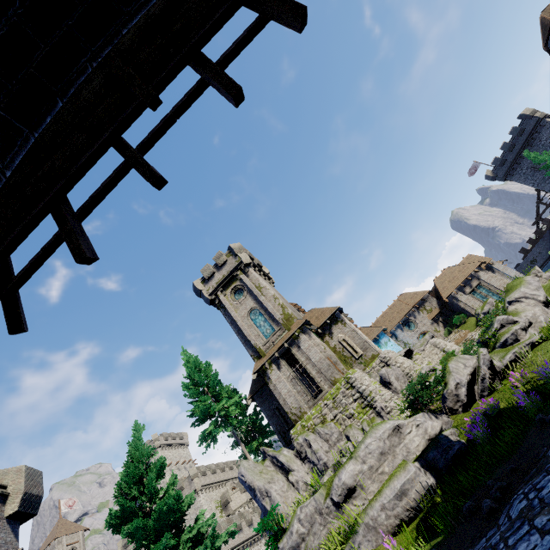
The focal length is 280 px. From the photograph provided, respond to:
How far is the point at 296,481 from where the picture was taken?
704 inches

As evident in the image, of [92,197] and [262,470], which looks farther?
[262,470]

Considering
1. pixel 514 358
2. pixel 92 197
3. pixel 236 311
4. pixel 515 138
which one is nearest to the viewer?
pixel 92 197

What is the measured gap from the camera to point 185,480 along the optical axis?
52.2 meters

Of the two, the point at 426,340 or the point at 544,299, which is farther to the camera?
the point at 426,340

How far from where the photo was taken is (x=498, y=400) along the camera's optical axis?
34.7 ft

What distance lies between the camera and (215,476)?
55.6 meters

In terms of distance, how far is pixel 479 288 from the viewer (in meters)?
35.8

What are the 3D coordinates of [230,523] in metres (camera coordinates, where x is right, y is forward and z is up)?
(-6.43, 39.94, -36.13)

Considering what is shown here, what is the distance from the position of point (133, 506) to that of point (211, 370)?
1459 centimetres

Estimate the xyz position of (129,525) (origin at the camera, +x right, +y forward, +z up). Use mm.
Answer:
(-6249, 11797, -10746)

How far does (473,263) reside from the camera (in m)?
37.3

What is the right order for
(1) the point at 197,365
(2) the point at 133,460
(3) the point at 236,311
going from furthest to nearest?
1. (3) the point at 236,311
2. (1) the point at 197,365
3. (2) the point at 133,460

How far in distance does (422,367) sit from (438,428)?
10.6 m

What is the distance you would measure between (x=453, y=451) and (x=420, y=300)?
35.9m

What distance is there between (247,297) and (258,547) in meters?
39.7

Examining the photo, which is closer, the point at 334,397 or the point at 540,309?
the point at 540,309

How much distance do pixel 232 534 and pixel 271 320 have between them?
16.7 meters

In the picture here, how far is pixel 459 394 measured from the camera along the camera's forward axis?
11.4 metres

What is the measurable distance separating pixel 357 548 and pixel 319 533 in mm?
1413

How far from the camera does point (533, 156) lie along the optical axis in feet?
109

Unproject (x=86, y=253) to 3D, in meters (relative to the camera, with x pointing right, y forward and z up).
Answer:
(-2.12, 3.09, 0.24)

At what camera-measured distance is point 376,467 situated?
9648 millimetres
